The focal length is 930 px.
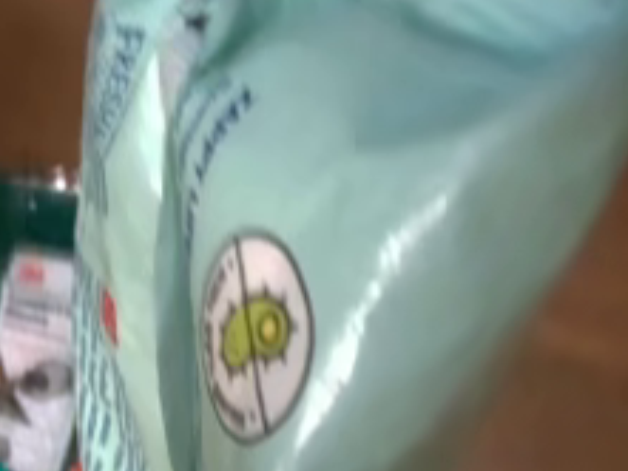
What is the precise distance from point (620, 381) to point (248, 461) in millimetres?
413

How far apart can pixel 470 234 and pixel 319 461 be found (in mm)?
20

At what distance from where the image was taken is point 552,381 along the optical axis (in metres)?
0.456

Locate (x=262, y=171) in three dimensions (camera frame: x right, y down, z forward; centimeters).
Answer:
(-0.4, -0.5, 7.6)

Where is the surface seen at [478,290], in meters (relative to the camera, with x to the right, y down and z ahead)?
(0.012, 0.004, 0.070)

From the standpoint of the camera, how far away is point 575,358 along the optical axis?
1.500 ft

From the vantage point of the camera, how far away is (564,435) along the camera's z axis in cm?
44.9

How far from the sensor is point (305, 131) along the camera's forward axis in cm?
7.5

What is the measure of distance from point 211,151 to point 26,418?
424mm

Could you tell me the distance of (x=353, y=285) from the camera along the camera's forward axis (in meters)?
0.069

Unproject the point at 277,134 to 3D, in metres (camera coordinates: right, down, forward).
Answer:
(-0.003, -0.008, 0.077)

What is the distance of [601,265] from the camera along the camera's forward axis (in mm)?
465

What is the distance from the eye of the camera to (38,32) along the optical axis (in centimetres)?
54.0

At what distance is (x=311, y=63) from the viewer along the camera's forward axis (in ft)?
0.259

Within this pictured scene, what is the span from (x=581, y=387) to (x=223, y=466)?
40.7 centimetres

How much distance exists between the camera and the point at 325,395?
2.70 inches
